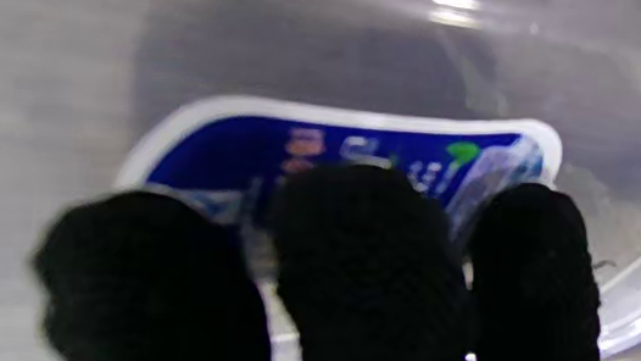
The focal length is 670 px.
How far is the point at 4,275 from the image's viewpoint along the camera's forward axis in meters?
0.10

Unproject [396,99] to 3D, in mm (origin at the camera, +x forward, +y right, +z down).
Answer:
(94, 11, -11)

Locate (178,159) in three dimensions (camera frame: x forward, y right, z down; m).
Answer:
(0.095, -0.017, -0.002)

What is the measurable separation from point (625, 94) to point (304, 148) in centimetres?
5.2

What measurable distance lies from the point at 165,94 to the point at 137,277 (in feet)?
0.09

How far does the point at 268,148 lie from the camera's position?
0.10 metres

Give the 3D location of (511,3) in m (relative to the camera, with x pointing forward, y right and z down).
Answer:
(0.084, 0.024, -0.023)

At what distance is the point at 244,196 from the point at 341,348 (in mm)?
39

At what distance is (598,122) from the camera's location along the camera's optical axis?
10.7 centimetres

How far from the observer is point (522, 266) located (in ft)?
0.26

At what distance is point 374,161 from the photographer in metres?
0.10

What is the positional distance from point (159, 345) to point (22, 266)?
0.144 ft

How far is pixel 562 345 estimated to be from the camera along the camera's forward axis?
80 millimetres

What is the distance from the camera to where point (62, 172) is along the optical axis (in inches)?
3.61

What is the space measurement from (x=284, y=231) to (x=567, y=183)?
7.0 centimetres

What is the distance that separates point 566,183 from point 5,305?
92mm

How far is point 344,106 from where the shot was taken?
0.09 m

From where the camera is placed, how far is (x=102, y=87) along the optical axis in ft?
0.27
